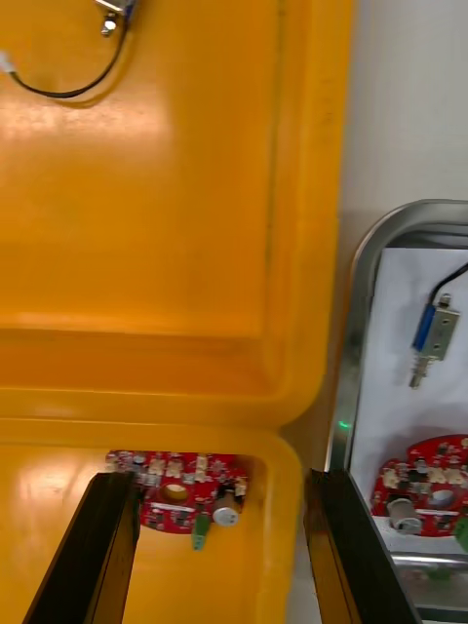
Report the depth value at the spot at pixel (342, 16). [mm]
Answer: 134 mm.
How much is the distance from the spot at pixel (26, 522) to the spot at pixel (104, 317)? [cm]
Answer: 16.2 cm.
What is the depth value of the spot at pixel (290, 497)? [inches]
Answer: 7.1 in.
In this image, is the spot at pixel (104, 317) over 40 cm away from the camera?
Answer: No.
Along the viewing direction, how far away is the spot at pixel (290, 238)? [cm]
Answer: 15.9 cm.
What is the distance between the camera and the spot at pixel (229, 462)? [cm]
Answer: 23.8 cm.
